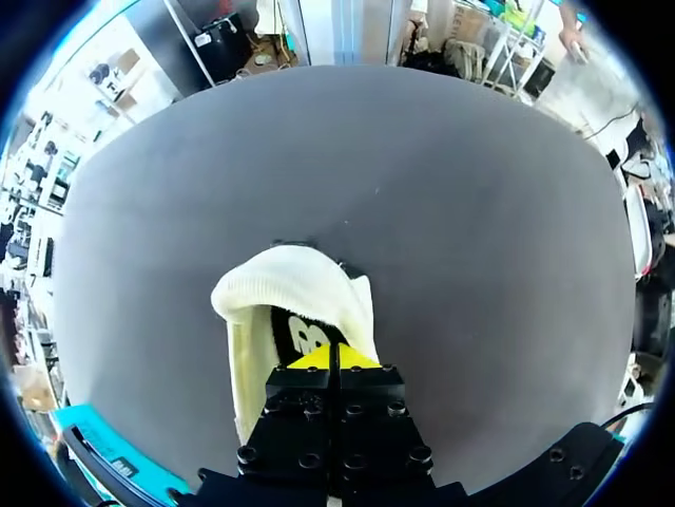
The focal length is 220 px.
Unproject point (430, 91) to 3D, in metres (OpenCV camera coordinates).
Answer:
(0.132, -0.232, 0.223)

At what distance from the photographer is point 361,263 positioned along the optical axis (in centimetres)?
18.9

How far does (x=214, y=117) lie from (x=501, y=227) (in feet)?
1.278

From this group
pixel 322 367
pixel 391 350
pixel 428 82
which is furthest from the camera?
pixel 428 82

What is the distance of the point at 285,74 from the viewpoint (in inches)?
9.63

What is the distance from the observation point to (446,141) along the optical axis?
207 millimetres

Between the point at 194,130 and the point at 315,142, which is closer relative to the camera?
the point at 315,142

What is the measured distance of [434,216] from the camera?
0.193m

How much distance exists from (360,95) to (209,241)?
0.248 metres

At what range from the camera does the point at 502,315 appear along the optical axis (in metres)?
0.171

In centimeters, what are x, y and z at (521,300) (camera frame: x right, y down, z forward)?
(19.6, 4.4, 17.1)

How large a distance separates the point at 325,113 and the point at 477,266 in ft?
0.768

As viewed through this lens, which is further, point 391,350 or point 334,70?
point 334,70

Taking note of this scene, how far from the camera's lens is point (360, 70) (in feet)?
0.777

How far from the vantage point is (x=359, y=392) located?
71mm

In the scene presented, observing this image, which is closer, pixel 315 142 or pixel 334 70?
pixel 315 142

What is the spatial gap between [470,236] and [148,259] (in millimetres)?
366

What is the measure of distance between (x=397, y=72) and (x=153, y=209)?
393mm

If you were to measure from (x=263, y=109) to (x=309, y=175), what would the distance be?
13.4 cm

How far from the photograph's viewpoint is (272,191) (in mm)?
207

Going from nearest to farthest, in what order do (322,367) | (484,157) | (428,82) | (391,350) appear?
(322,367), (391,350), (484,157), (428,82)

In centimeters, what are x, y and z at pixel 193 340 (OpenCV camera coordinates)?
(-14.7, 8.4, 18.6)

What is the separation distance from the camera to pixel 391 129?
0.698ft
